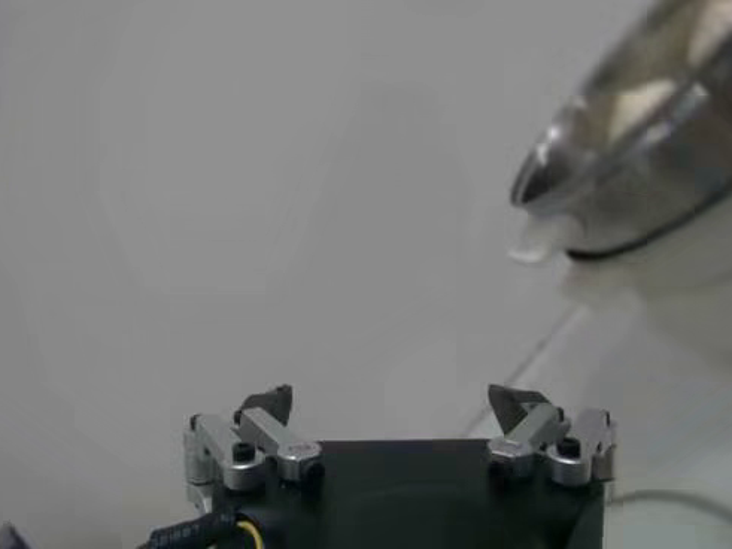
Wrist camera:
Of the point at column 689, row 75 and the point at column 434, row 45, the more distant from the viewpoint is the point at column 434, row 45.
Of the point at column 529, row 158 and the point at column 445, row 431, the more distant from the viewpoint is the point at column 445, row 431.
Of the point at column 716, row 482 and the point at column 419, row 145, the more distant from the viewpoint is the point at column 419, row 145.
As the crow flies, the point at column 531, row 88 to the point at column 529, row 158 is 21.8cm.
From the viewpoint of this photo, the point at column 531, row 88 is 67.8cm away.
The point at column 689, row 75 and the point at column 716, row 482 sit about 27.9cm from each other.
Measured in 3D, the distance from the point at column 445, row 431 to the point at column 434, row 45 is 55.8cm.
